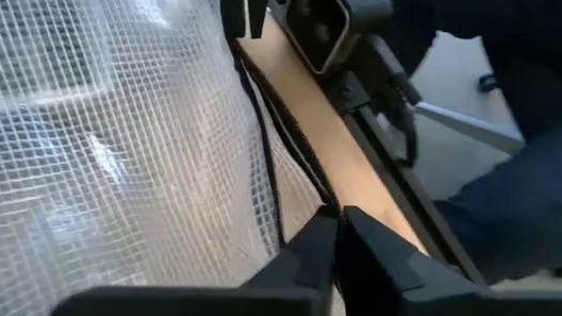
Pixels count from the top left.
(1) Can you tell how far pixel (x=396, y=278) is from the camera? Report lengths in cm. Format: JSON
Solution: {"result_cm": 6.0}
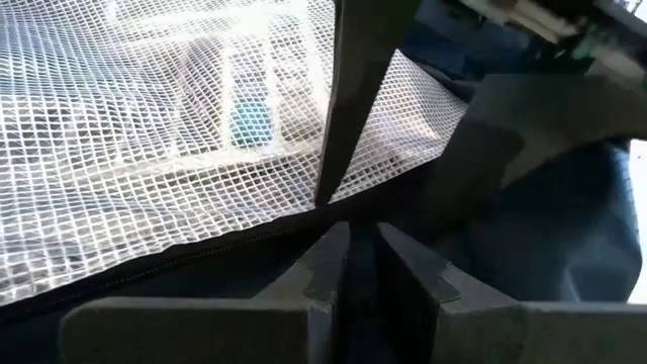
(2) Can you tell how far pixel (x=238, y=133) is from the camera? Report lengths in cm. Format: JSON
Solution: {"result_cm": 14.9}
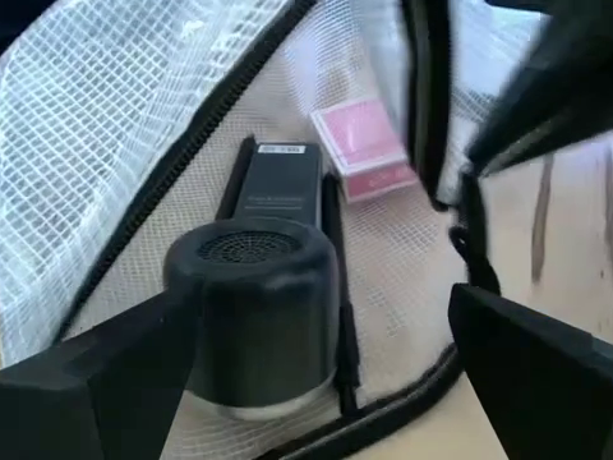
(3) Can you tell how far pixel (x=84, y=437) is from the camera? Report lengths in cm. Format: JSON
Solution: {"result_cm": 5.6}
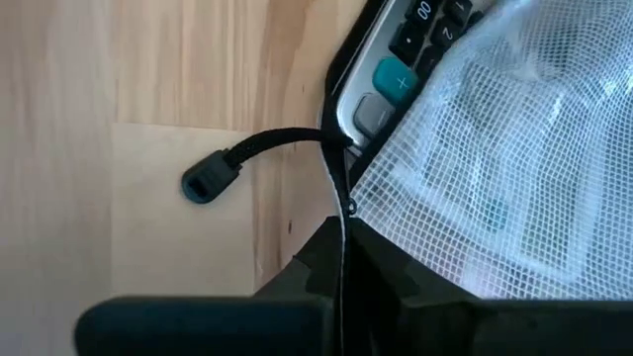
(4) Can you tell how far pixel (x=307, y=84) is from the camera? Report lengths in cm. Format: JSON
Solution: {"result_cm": 12.8}
